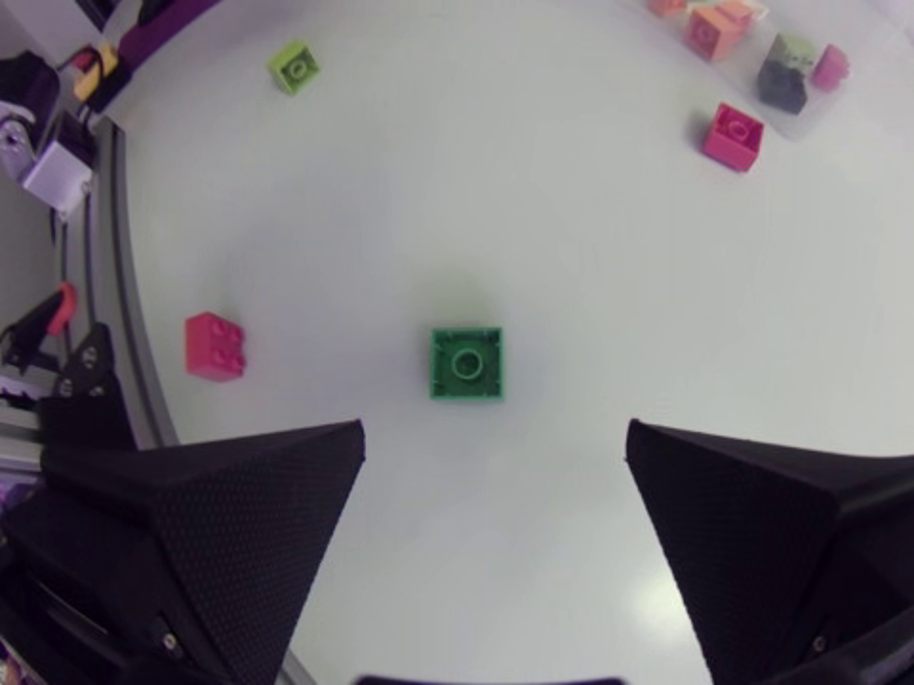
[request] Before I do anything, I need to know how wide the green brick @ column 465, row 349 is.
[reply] 32 millimeters
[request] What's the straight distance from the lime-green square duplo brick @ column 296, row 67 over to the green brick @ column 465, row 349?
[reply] 256 millimeters
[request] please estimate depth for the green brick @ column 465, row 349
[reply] 199 millimeters
